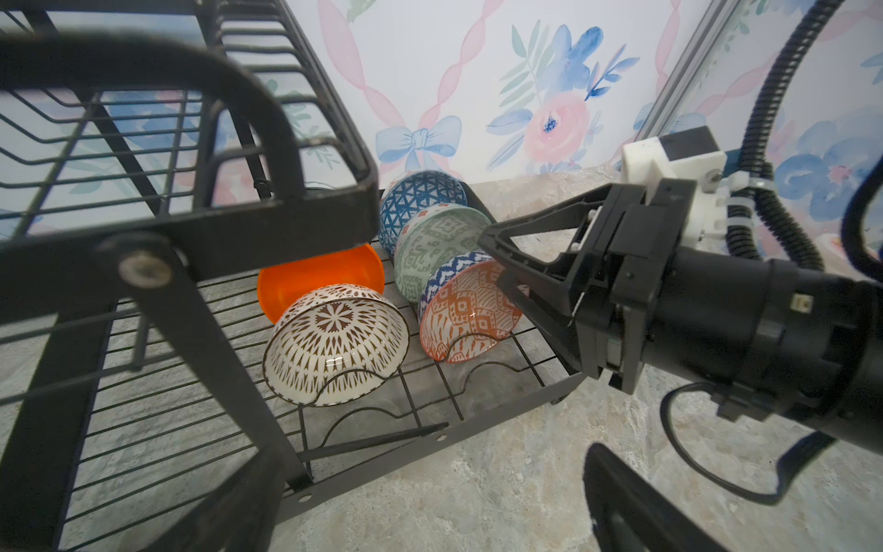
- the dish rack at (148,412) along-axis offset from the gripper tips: 0.135 m
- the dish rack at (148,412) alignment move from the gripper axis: 0.247 m to the left and 0.126 m down
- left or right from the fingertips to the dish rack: left
